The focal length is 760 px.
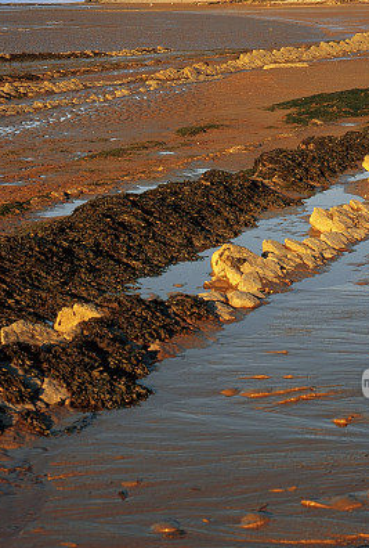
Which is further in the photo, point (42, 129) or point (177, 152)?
point (42, 129)

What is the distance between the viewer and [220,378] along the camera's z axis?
20.9 ft

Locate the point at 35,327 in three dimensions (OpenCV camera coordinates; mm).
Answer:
(-1397, 505, 7174)

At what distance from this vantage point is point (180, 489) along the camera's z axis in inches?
183

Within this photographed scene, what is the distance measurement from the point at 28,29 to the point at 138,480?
68.3 meters

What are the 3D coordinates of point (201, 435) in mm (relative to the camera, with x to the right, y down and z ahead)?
(117, 1147, 5339)

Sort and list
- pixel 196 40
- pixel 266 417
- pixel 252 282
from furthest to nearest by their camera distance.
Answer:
pixel 196 40, pixel 252 282, pixel 266 417

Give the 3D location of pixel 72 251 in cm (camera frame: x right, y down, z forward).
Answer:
(-141, -27, 977)

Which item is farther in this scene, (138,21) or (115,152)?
(138,21)

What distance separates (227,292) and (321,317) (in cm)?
128

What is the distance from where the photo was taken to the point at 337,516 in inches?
164

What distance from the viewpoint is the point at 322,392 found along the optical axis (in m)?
5.84

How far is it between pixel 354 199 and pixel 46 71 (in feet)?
83.0

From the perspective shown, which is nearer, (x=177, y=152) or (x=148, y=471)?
(x=148, y=471)

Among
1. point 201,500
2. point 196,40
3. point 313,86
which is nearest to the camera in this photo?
point 201,500

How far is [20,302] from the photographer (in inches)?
328

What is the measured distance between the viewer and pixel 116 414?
5881 mm

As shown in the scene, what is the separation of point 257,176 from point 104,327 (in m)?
7.54

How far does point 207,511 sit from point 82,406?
194 centimetres

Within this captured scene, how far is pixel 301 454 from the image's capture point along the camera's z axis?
4.90 metres

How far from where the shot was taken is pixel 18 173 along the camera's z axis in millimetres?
15410

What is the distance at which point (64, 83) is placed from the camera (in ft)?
100

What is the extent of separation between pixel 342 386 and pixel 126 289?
3.75m
